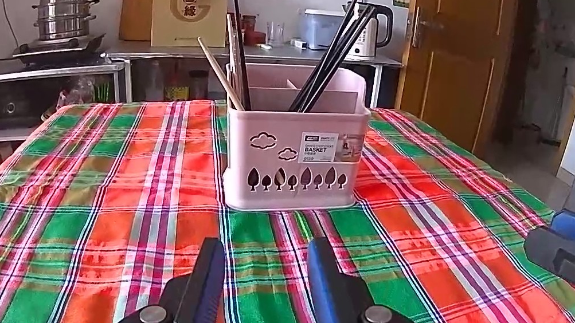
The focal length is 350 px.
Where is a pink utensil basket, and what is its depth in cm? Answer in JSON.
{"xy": [287, 160], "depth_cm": 36.2}
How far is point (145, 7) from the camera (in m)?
1.469
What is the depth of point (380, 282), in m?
0.283
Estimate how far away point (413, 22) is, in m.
1.357
